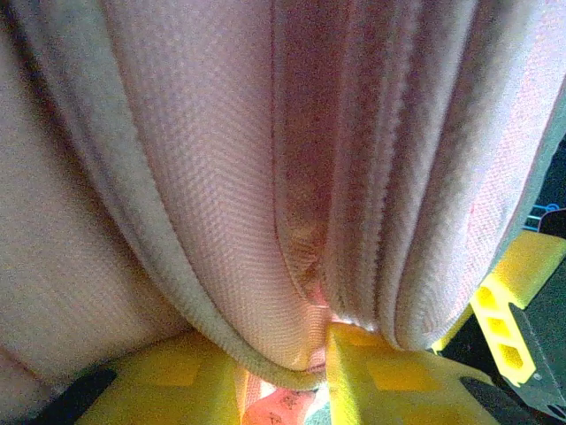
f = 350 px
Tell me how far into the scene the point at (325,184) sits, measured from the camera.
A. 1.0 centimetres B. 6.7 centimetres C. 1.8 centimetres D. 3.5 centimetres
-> B.
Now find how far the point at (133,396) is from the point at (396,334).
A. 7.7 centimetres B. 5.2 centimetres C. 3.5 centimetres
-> B.
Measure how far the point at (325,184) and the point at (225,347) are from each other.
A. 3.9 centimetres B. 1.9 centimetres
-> A.
